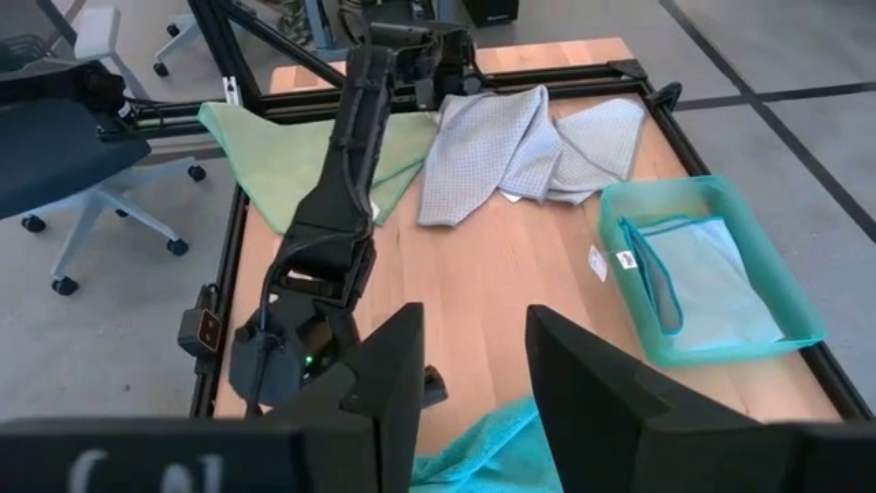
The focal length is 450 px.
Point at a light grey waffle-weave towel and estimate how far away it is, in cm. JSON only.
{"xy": [503, 149], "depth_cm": 71.7}
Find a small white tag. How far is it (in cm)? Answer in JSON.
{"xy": [597, 262], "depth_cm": 56.1}
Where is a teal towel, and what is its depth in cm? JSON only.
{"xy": [497, 459], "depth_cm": 48.3}
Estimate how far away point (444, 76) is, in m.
0.79
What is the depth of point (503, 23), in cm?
242.9
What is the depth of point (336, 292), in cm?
38.1
